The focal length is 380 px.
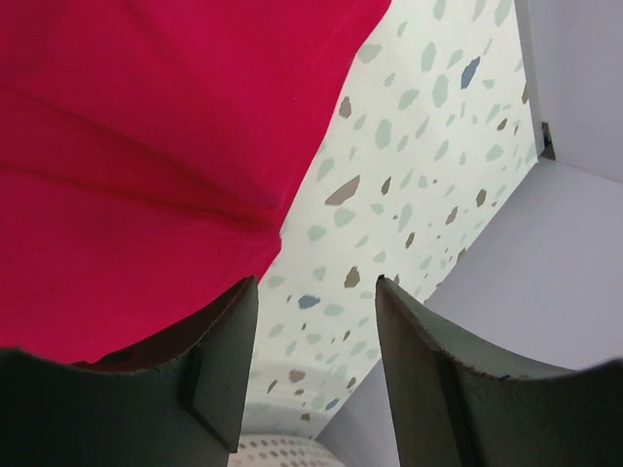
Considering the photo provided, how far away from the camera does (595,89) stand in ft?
1.009

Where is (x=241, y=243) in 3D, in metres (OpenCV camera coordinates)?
(-0.040, 0.002, 0.198)

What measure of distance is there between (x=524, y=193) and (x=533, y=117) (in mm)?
100

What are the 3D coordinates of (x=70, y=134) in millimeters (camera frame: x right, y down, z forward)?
(-86, -36, 131)

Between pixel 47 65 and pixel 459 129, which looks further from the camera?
pixel 459 129

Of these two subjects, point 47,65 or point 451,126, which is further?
point 451,126

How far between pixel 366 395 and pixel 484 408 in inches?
14.14

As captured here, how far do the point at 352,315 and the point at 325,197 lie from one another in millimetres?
116

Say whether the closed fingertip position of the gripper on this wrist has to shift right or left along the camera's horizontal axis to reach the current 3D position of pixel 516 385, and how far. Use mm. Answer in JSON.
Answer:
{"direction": "right", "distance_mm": 24}

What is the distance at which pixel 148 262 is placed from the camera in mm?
172

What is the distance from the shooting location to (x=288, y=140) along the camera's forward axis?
182 mm

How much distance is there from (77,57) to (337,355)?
26.5 cm

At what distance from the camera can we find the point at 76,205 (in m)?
0.143

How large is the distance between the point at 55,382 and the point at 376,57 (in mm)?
200

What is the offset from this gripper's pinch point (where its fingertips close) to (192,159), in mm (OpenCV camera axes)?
(-51, -51, 8)

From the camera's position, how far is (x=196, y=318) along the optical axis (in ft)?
0.327

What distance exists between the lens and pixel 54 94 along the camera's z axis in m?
0.121

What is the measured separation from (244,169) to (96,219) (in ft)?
0.209

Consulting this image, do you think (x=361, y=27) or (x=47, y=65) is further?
(x=361, y=27)

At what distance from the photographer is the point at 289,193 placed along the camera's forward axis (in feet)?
0.664

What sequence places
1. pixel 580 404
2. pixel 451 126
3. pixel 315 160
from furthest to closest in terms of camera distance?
pixel 451 126 → pixel 315 160 → pixel 580 404

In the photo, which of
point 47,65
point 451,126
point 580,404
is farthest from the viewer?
point 451,126

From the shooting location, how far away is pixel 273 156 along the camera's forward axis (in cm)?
18.1

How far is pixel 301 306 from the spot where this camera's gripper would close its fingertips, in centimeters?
11.2

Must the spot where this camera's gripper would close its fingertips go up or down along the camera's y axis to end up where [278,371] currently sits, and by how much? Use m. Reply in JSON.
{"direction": "down", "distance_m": 0.077}

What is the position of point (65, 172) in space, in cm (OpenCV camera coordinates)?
(-9.1, -2.4, 13.6)

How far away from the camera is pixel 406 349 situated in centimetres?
9.6
